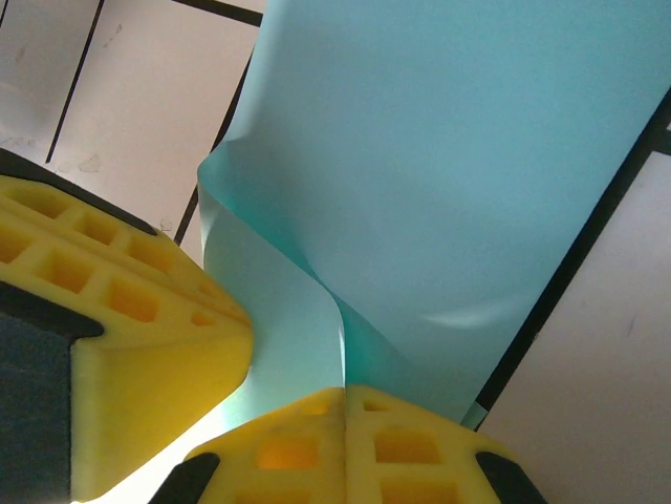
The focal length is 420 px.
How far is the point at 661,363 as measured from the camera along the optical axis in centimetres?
6.7

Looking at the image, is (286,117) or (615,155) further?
(286,117)

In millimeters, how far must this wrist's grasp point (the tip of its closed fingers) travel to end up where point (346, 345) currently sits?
14

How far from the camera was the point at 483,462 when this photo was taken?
6.0cm

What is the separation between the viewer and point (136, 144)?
149mm

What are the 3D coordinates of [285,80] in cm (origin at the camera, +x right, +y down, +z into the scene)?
(-1.4, -4.9, 11.4)

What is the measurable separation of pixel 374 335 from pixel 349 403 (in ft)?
0.060

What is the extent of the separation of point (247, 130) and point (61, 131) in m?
0.114

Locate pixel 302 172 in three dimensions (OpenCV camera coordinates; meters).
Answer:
(-0.009, -0.022, 0.109)

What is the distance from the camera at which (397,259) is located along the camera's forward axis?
0.093 meters

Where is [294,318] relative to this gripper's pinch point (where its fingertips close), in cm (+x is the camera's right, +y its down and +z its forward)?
(-1.2, -1.9, 0.8)

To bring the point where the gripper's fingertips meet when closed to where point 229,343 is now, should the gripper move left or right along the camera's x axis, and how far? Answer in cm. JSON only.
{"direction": "left", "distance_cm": 2.4}

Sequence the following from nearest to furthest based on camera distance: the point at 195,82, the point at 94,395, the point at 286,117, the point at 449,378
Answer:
the point at 94,395, the point at 449,378, the point at 286,117, the point at 195,82

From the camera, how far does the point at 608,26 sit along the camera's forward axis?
0.075 metres

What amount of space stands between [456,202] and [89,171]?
0.148m

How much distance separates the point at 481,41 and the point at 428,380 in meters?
0.072

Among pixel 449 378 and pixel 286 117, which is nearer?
pixel 449 378

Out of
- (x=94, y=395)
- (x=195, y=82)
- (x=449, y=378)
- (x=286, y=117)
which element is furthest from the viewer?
(x=195, y=82)

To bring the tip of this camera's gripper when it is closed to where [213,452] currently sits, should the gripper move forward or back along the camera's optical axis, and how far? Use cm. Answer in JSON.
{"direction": "back", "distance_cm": 2.8}

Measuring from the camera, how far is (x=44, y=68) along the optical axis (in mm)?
193

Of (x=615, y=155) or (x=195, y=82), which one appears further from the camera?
(x=195, y=82)

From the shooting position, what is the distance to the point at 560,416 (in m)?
0.074

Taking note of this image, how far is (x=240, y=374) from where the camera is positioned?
3.73 inches

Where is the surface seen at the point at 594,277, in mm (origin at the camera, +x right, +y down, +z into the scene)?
(46, 4, 73)

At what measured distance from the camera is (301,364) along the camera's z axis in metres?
0.099
